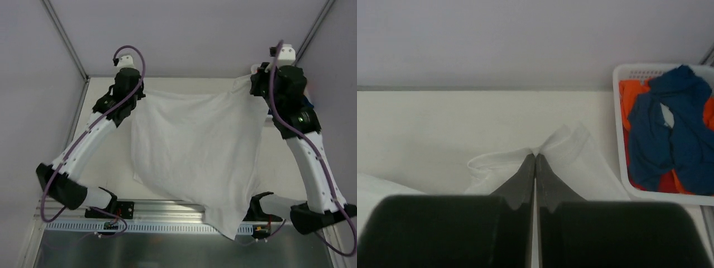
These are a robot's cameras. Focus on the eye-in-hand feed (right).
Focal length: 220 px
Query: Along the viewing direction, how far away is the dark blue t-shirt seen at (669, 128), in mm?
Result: 479
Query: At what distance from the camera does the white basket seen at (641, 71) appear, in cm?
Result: 59.9
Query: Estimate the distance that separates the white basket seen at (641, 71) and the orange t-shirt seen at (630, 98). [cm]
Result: 11.8
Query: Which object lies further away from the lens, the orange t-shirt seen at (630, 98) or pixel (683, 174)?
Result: orange t-shirt seen at (630, 98)
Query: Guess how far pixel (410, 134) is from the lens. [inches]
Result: 26.6
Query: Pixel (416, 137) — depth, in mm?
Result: 666
